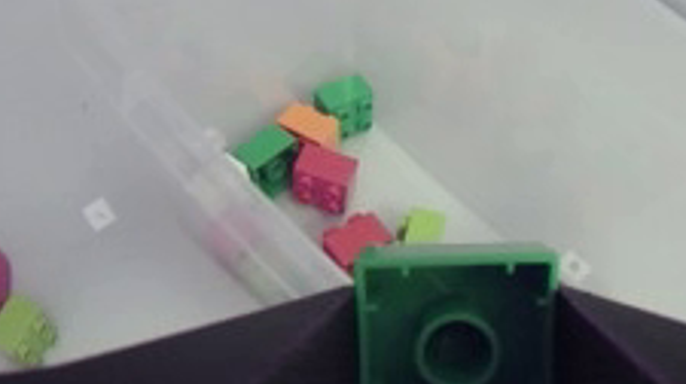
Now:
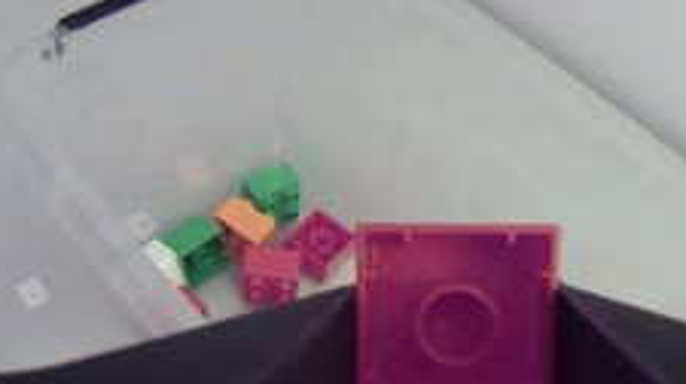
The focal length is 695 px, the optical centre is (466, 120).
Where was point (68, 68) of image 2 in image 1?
out of view
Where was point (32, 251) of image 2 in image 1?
[98, 171]
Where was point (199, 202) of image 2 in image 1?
[270, 114]
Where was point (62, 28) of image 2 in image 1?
out of view
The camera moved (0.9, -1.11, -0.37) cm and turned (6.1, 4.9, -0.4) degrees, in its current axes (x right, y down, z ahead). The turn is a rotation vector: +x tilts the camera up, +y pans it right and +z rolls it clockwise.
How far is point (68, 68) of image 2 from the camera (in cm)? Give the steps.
In image 1: out of view, so can't triangulate
Estimated depth ~ 25.9 cm
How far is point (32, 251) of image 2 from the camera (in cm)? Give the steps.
In image 1: (98, 171)
Lens distortion: too large to triangulate
Estimated depth ~ 35.7 cm
